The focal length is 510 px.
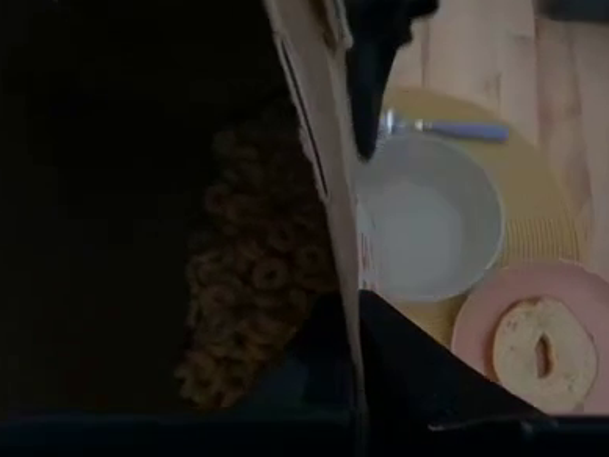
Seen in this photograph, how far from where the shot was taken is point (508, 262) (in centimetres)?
51.3

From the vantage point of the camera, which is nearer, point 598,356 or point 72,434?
point 72,434

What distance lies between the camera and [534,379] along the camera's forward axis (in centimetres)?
44.5

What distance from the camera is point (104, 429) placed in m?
0.035

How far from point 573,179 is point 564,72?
0.142 meters

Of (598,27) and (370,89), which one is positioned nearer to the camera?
(370,89)

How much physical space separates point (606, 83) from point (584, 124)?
0.217ft

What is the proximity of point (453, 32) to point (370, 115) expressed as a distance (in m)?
0.455

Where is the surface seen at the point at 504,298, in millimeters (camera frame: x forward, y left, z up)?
(496, -198, -69)

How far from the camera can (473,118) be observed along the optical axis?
576mm

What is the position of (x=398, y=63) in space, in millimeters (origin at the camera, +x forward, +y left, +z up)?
(613, -114, 200)

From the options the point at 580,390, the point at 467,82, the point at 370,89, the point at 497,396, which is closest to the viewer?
the point at 497,396

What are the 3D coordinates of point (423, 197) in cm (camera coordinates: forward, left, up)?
(53.9, -12.7, 3.2)

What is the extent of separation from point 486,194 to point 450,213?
0.046 metres

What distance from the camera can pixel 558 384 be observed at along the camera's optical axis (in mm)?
443

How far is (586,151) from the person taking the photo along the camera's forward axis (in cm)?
55.9

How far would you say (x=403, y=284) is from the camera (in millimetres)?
502

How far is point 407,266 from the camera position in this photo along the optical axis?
510 mm

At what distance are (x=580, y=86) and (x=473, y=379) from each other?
632 mm

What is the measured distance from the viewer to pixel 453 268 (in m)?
0.498

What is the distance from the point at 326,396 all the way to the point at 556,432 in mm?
32

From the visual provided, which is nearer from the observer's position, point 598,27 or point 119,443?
point 119,443

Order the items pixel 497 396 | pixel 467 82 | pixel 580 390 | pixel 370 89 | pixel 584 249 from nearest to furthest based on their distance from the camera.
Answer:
pixel 497 396
pixel 370 89
pixel 580 390
pixel 584 249
pixel 467 82
